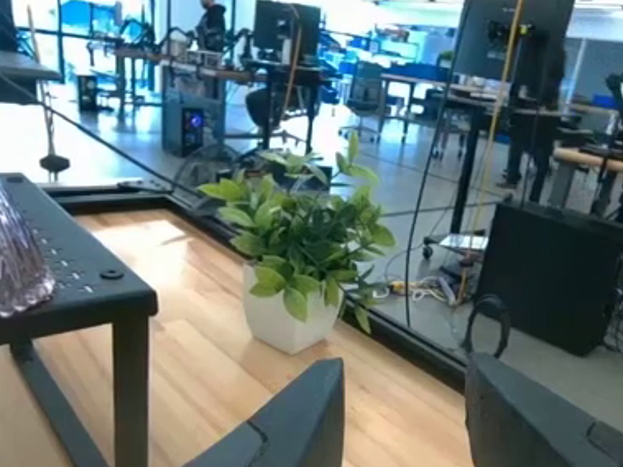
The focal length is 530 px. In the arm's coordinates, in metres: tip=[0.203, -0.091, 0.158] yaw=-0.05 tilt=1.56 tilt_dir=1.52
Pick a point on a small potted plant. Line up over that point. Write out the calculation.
Small potted plant: at (303, 232)
Where the gripper would land: below the image
Error right in the image ~ -0.047 m
Error up in the image ~ 0.304 m
Image right, in the arm's axes = (cos(yaw), sin(yaw)) = (cos(-0.05), sin(-0.05)) = (0.999, -0.050)
Image up, in the arm's axes = (-sin(yaw), cos(yaw)) = (0.050, 0.999)
Move = error right * image right + error up * image up = -0.047 * (0.999, -0.050) + 0.304 * (0.050, 0.999) = (-0.032, 0.306) m
New position = tip + move = (0.203, -0.091) + (-0.032, 0.306) = (0.171, 0.215) m
Distance to move = sqrt((-0.032)**2 + 0.306**2) = 0.308 m
Lined up already (within 0.02 m)? 0.308 >= 0.02, so no
